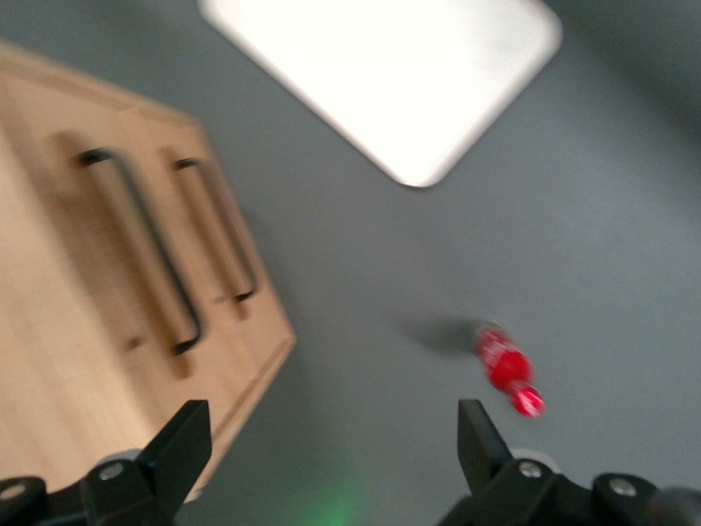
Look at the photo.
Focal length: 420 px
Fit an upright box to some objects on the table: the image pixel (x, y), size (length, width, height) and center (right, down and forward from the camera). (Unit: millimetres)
red bottle: [508, 369]; [49, 42, 180]; [187, 120, 511] mm

